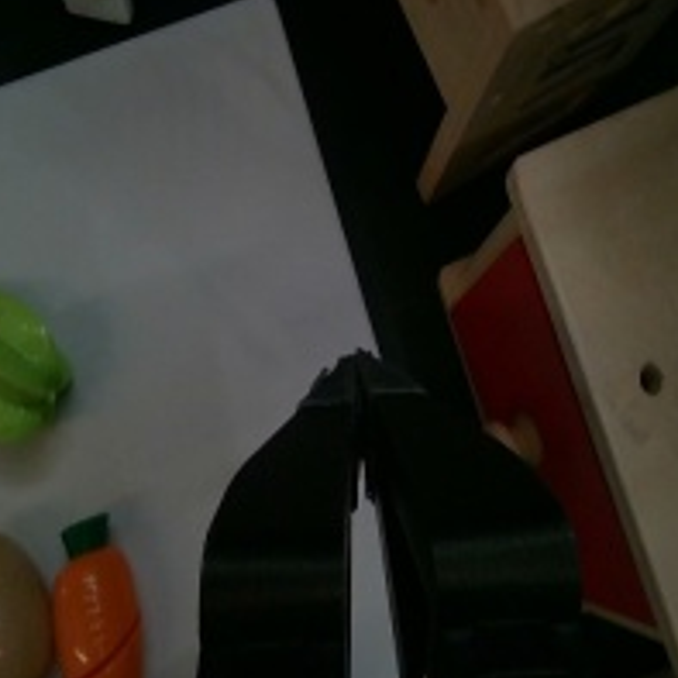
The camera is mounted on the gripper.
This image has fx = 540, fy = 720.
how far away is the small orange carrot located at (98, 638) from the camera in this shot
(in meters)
0.226 m

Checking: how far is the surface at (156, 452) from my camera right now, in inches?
10.6 in

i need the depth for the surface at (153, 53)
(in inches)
11.9 in

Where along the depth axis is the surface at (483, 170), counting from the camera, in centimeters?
31.5 cm

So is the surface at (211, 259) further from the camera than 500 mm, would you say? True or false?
false

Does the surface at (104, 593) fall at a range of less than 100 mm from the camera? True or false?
false

